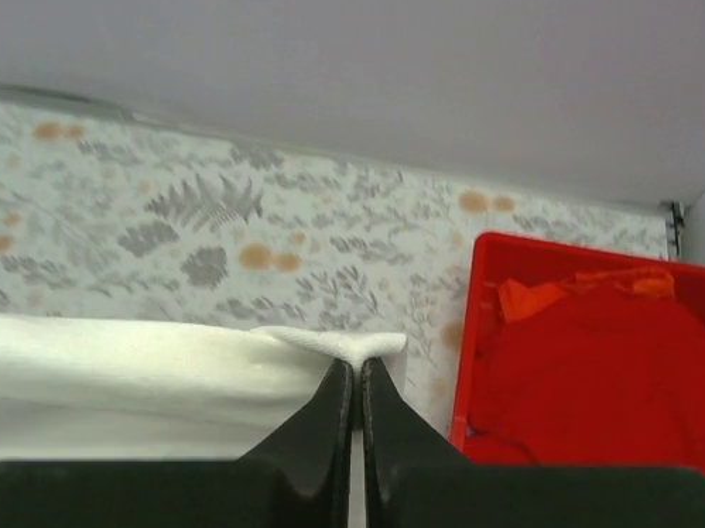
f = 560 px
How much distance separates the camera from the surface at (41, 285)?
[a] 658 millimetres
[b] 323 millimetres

a

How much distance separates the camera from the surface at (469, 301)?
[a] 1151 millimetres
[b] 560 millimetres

b

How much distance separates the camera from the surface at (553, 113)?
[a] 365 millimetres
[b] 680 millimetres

b

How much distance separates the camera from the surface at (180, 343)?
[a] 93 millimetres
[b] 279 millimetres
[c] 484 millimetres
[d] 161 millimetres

d

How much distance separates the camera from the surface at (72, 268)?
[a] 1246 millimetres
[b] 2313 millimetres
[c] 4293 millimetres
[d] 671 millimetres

d

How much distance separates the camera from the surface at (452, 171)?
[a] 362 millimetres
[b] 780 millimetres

b

